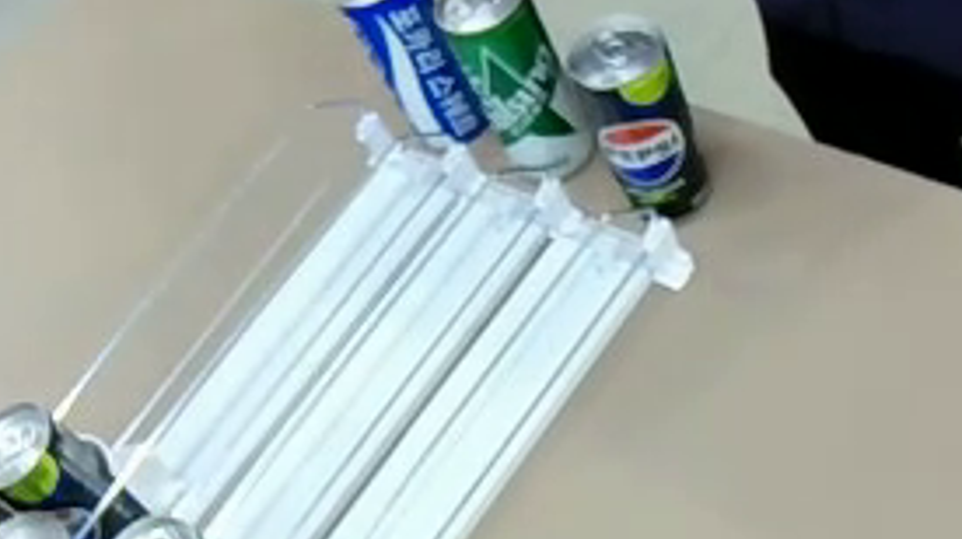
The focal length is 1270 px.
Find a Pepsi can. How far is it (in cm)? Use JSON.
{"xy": [624, 57], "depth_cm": 61.3}
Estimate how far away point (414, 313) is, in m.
0.719
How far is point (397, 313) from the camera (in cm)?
72.3
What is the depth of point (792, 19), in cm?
94.2
